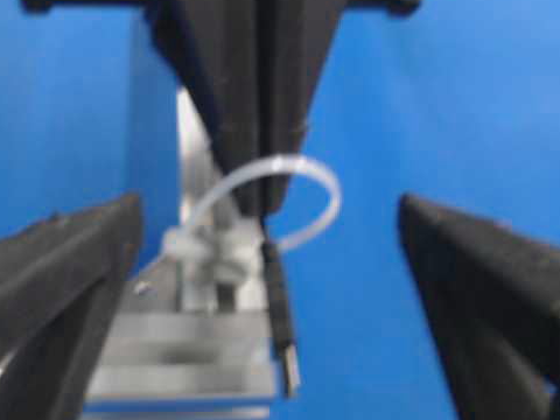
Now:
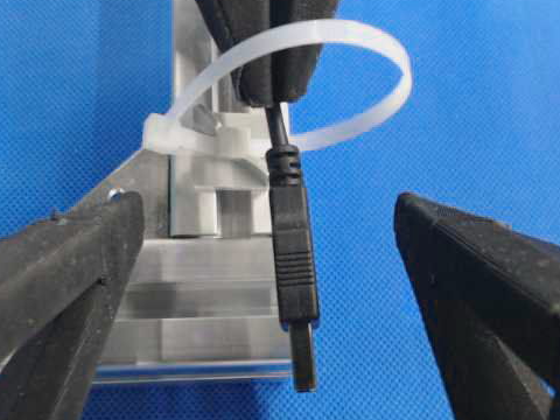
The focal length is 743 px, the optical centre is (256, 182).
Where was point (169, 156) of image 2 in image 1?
[181, 263]
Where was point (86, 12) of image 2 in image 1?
[117, 171]
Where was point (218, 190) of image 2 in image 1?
[218, 285]
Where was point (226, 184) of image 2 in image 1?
[223, 277]
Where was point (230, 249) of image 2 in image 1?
[226, 321]
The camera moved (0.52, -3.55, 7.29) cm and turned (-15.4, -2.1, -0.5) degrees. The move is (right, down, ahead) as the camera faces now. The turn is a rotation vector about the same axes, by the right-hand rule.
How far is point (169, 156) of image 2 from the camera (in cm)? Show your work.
Match in image 1: (181, 263)
Lens distortion: small
With the camera's turn undone = (181, 263) rotated by (15.4, 2.1, 0.5) degrees = (208, 61)
Shift in y = 61 − 156 = -95 px
Pixels from centre = 61 − 182 = -121 px
Depth = (focal length × move down − pixels from centre × move ahead) / shift = (743 × (-3.55) − (-121) × 7.29) / (-95) = (-2637.65 − (-882.09)) / (-95) = -1755.56 / (-95) = 18.5 cm
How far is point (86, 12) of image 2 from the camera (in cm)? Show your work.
Match in image 1: (117, 171)
Lens distortion: small
With the camera's turn undone = (117, 171) rotated by (15.4, 2.1, 0.5) degrees = (141, -35)
Shift in x = 141 − 86 = 55 px
Pixels from centre = 141 − 256 = -115 px
Depth = (focal length × move right − pixels from centre × move ahead) / shift = (743 × 0.52 − (-115) × 7.29) / 55 = (386.36 − (-838.35)) / 55 = 1224.71 / 55 = 22.3 cm
